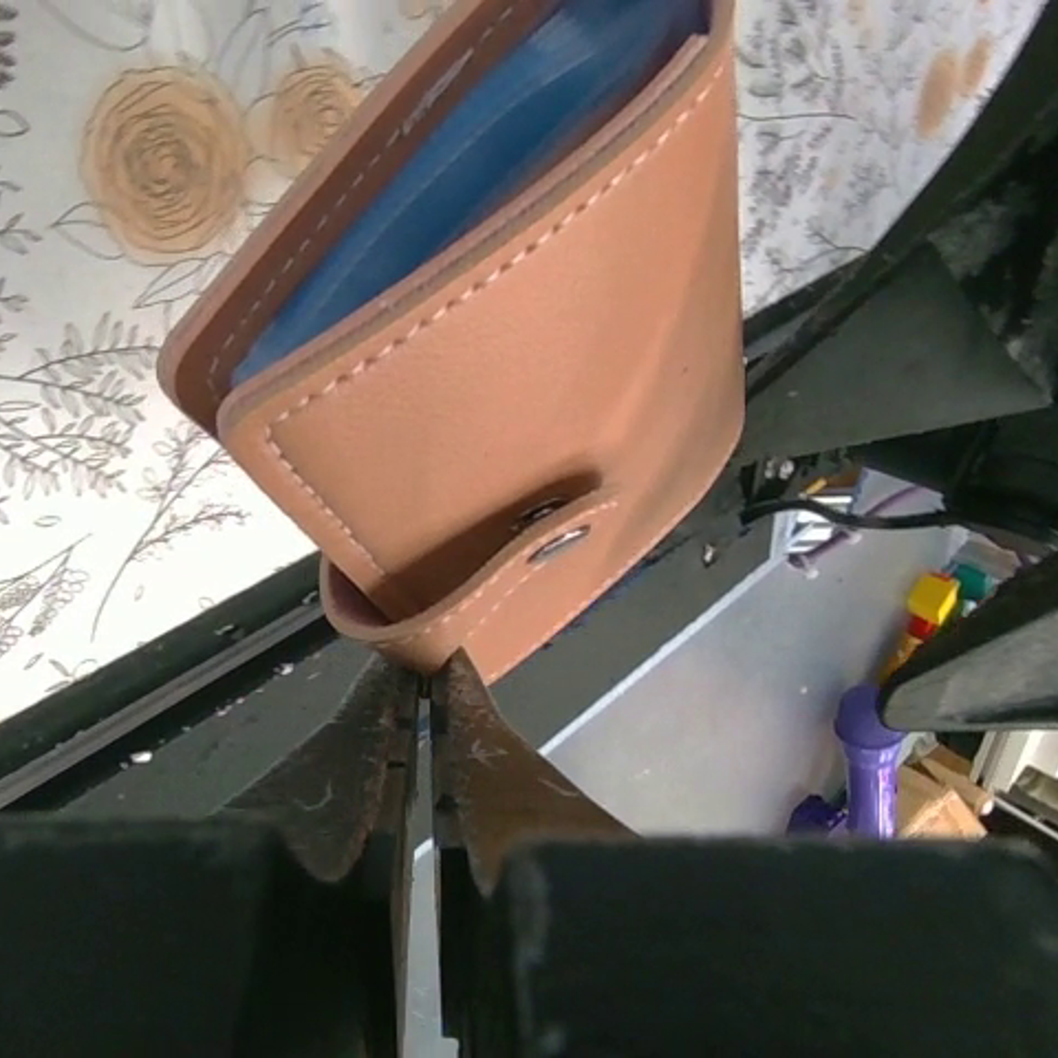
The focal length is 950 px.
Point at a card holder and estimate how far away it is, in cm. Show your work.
Position in the image: (472, 408)
Opposite edges: (319, 544), (731, 72)
Span in the image = √((731 − 319)² + (544 − 72)²) = 627 px
True span ≈ 6.3 cm
Distance from the camera = focal length × true span ÷ span in the image = 950 × 6.3 ÷ 627 = 9.5 cm
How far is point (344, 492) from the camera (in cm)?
9.7
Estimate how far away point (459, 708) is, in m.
0.110
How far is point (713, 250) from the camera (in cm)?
10.8
